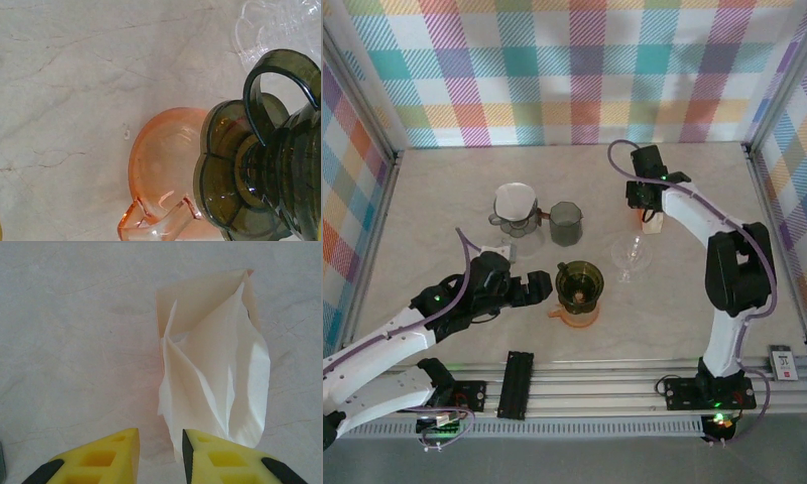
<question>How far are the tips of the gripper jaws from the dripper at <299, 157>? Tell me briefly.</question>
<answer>The separation between the fingertips and the dripper at <299, 157> measures 0.067 metres.</answer>
